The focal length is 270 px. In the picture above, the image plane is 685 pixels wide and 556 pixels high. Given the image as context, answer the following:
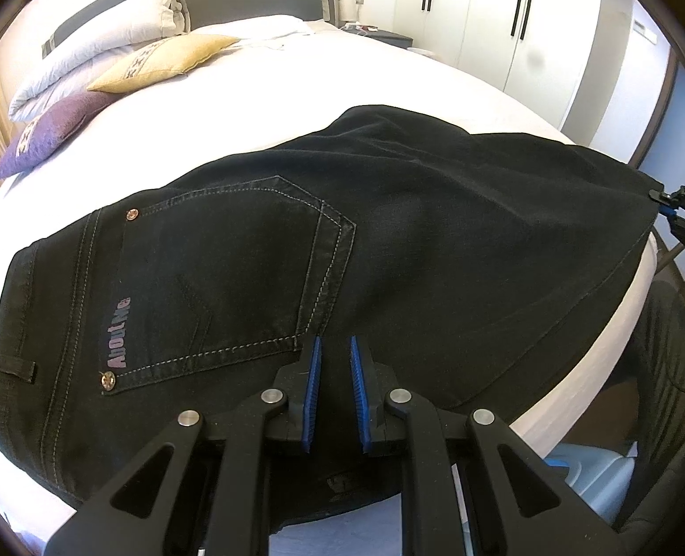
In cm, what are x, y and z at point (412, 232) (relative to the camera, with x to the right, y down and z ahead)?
(4.5, -2.9, 17.0)

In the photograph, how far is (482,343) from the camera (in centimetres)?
13.8

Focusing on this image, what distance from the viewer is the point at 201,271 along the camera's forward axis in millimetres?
148

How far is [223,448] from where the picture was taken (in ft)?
0.207

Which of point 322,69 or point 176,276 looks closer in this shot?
point 176,276

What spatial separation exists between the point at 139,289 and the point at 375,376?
157 mm

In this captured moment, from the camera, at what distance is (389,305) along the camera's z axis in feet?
0.488

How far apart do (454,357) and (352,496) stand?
0.087 m

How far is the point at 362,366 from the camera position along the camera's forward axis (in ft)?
0.329

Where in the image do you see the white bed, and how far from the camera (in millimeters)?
[263, 101], 392 millimeters

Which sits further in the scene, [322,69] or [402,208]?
[322,69]

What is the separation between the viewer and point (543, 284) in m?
0.157

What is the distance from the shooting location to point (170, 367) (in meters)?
0.123

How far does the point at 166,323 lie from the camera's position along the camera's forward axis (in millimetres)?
134

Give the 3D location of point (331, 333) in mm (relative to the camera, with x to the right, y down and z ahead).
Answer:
(-5, 28, 138)

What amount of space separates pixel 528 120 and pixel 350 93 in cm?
41.5

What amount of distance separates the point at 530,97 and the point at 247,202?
4.813ft

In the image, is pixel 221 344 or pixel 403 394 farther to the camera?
pixel 221 344
